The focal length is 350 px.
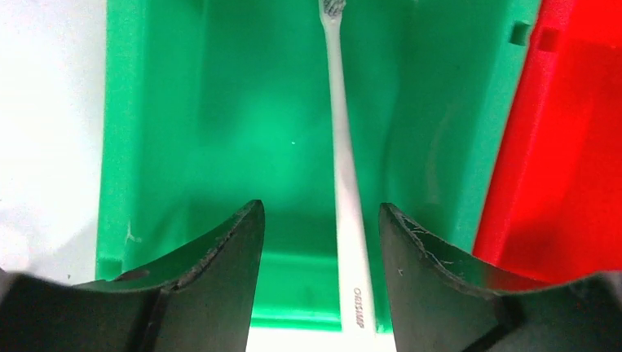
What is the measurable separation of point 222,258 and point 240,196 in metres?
0.094

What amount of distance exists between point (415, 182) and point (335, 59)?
0.065 m

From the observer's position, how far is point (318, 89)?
0.177 metres

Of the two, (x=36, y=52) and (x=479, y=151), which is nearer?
(x=479, y=151)

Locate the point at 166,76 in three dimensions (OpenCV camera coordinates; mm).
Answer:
(-50, -35, 123)

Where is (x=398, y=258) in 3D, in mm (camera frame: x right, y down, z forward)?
(28, 26, 110)

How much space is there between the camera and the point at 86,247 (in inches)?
7.16

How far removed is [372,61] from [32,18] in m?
0.155

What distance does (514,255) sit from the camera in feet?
0.710

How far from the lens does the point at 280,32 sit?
0.168m

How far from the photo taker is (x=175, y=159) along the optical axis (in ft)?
0.501

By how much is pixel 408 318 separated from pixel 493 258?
4.5cm

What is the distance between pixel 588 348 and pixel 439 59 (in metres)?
0.126

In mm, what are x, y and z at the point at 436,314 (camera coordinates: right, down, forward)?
(27, 29, 74)

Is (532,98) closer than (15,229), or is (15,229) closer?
(532,98)

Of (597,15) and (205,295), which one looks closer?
(205,295)

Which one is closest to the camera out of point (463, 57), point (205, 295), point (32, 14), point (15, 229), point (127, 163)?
point (205, 295)

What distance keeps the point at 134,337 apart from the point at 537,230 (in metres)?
0.231

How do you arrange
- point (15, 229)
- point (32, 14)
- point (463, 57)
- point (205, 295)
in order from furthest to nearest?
point (15, 229) > point (32, 14) > point (463, 57) > point (205, 295)

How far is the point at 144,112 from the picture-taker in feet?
0.347

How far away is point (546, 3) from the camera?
0.337 ft

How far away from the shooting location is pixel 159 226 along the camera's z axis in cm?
14.0

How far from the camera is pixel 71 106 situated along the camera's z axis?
16.5 centimetres
